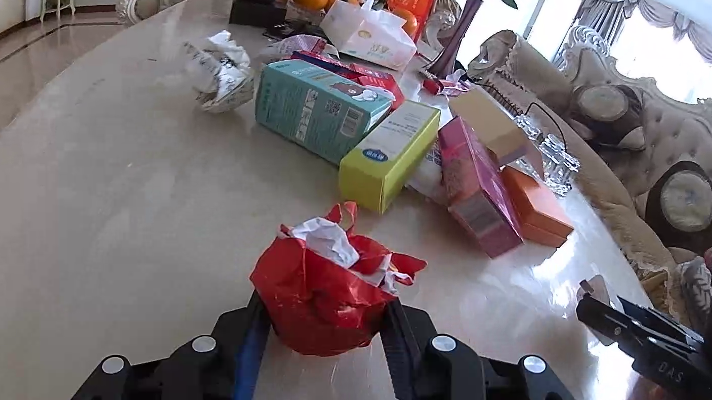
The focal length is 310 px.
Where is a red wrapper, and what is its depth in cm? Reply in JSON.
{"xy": [324, 309], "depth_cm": 8.9}
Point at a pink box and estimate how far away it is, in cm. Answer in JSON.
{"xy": [479, 202], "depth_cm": 16.6}
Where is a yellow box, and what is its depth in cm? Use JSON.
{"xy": [378, 167], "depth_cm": 16.8}
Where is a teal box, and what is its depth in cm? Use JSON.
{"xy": [322, 110], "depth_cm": 19.4}
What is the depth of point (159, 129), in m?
0.187
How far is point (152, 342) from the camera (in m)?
0.097
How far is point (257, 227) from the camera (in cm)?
15.4
